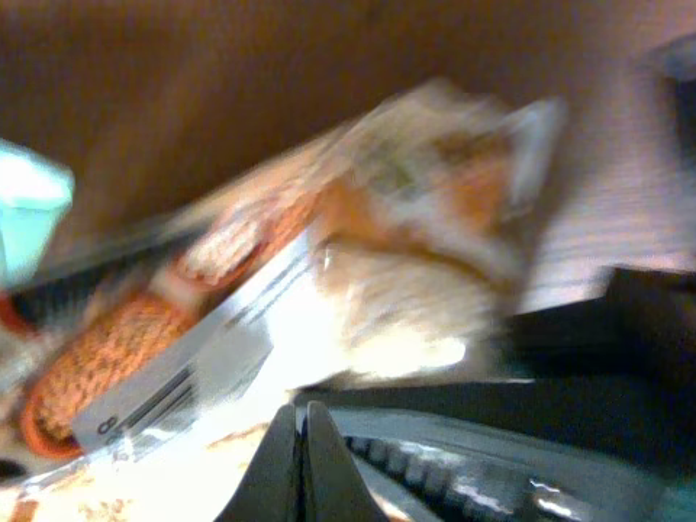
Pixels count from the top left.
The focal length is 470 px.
The spot at 39,474 appears at a camera distance of 4.1 inches.
Relative to the camera, the spot at 429,326 sits at a depth of 5.0 inches.
The depth of the spot at 643,184 is 6.6 inches.
